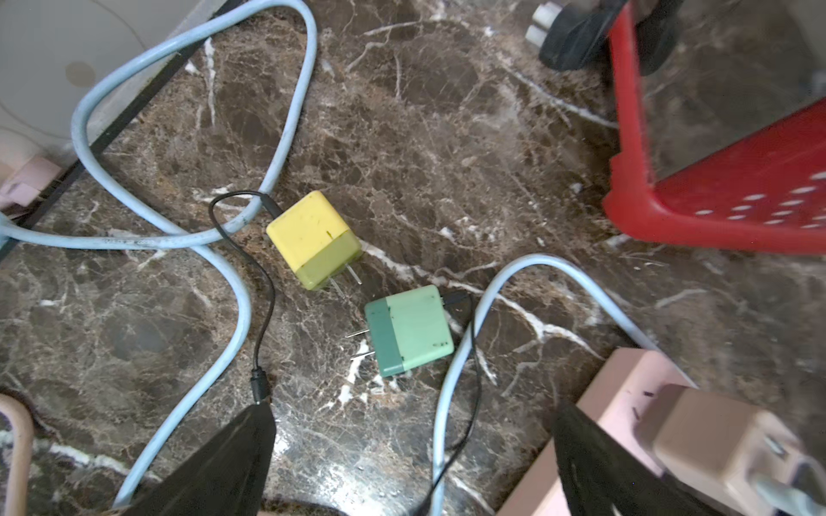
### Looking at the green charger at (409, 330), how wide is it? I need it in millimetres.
46

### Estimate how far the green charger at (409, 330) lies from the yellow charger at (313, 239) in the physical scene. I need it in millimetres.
77

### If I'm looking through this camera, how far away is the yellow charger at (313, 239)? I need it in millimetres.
175

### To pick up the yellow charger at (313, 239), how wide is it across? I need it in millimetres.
41

